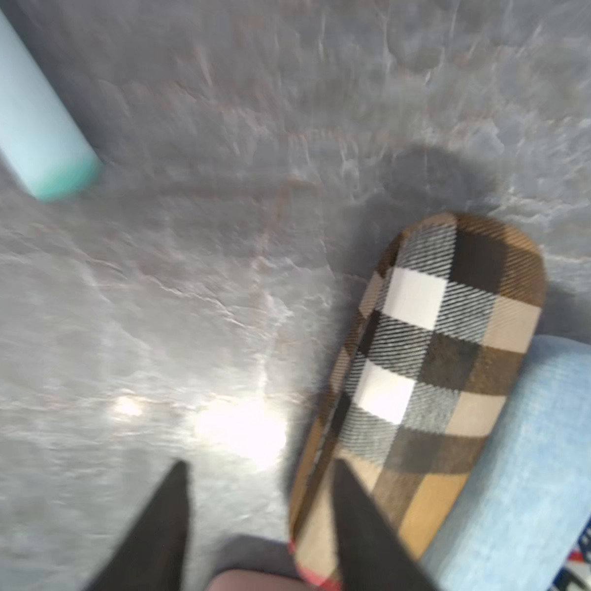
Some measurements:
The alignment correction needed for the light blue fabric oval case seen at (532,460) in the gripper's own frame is 4.2in right and 0.9in down.
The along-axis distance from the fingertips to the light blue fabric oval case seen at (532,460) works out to 0.9in.
